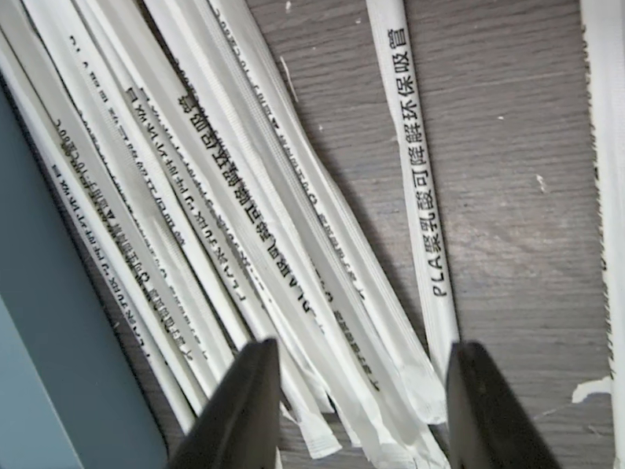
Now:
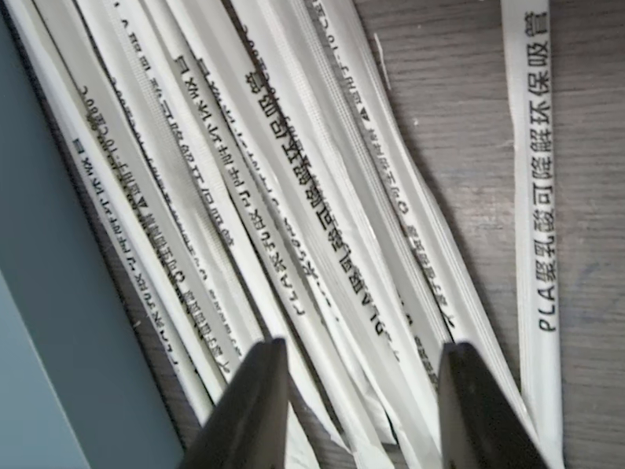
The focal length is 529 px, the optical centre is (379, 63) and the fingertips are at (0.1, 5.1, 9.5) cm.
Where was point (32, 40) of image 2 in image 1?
[15, 85]
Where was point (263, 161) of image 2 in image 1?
[197, 169]
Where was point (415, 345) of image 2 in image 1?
[335, 319]
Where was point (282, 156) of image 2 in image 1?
[213, 164]
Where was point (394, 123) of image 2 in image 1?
[300, 129]
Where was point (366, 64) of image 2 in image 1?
[274, 82]
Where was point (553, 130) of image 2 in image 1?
[422, 124]
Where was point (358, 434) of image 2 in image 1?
[300, 406]
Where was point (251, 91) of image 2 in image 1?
[184, 111]
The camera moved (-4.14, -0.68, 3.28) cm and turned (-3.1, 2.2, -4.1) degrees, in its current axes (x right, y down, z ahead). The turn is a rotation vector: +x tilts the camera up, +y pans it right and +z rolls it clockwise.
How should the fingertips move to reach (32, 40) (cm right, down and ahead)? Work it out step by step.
In image 1: (15, 85)
Lens distortion: small
Without the rotation = (15, 85) rotated by (3.1, -2.2, 4.1) degrees = (-16, 29)
Disparity in x = -16 - 32 = -48 px
Pixels from centre = -16 - 379 = -395 px
Depth = (focal length · move right - pixels from centre · move ahead) / disparity = (529 · (-4.14) - (-395) · 3.28) / (-48) = (-2190.06 - (-1295.6)) / (-48) = -894.46 / (-48) = 18.6 cm
Right of the camera = (x - centre x) · depth / focal length = (32 - 379) · 18.6 / 529 = -12.2 cm
Down from the camera = (y - centre y) · depth / focal length = (40 - 63) · 18.6 / 529 = -0.8 cm
Offset = (right, down, depth) - fingertips = (-12.2, -0.8, 18.6) - (0.1, 5.1, 9.5) = (-12.3, -5.9, 9.1) cm
Between the fingers? no
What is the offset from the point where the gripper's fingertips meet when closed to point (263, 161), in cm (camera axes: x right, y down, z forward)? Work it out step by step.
In image 1: (197, 169)
Lens distortion: small
Without the rotation = (197, 169) rotated by (3.1, -2.2, 4.1) degrees = (170, 127)
Disparity in x = 170 - 263 = -93 px
Pixels from centre = 170 - 379 = -209 px
Depth = (focal length · move right - pixels from centre · move ahead) / disparity = (529 · (-4.14) - (-209) · 3.28) / (-93) = (-2190.06 - (-685.52)) / (-93) = -1504.54 / (-93) = 16.2 cm
Right of the camera ≈ -3.5 cm
Down from the camera ≈ 2.8 cm
Offset = (right, down, depth) - fingertips = (-3.5, 2.8, 16.2) - (0.1, 5.1, 9.5) = (-3.6, -2.3, 6.7) cm
Between the fingers? no
